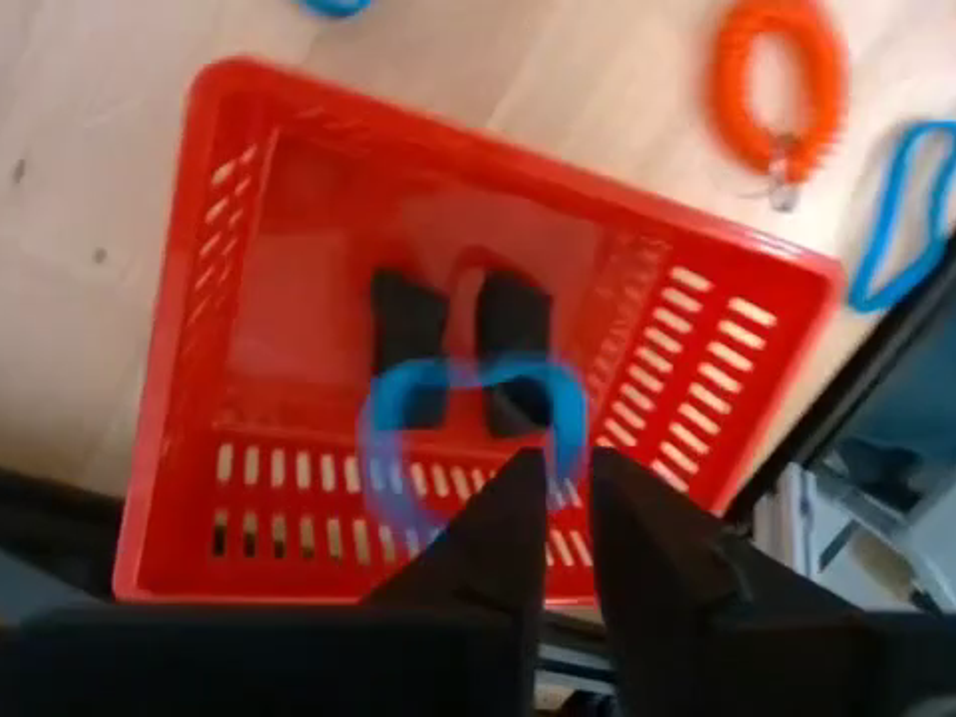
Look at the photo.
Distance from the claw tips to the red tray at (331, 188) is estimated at 100 millimetres.
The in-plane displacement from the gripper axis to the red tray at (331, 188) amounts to 54 millimetres to the left and 42 millimetres up.
